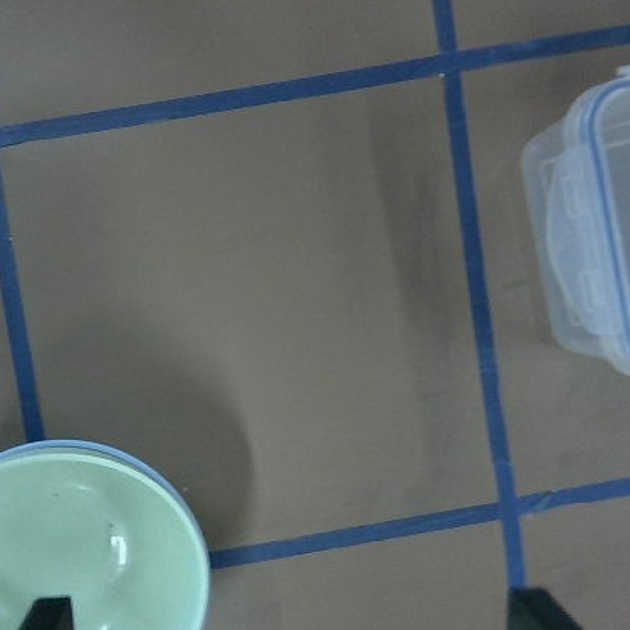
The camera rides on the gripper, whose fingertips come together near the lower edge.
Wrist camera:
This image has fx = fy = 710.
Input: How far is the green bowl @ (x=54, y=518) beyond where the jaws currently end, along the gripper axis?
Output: 0.200 m along the approach axis.
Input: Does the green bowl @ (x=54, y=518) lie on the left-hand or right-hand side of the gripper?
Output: I'm going with left.
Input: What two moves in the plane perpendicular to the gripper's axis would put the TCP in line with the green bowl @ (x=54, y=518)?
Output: It's 0.104 m left and 0.051 m down in the gripper's frame.
